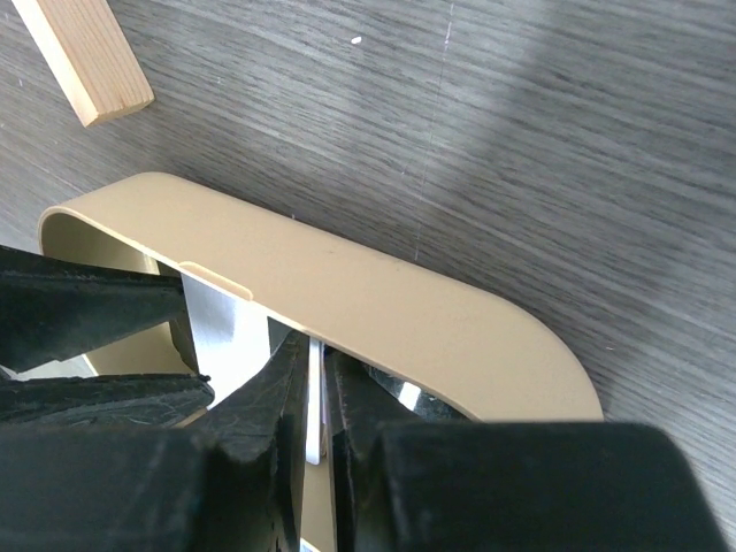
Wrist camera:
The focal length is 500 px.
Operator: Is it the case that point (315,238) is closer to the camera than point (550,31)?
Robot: no
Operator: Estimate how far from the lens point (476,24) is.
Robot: 10.2 cm
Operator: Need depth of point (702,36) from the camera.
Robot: 8.5 cm
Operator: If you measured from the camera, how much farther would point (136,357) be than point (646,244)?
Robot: 10.6 cm
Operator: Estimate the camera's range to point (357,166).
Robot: 13.3 cm
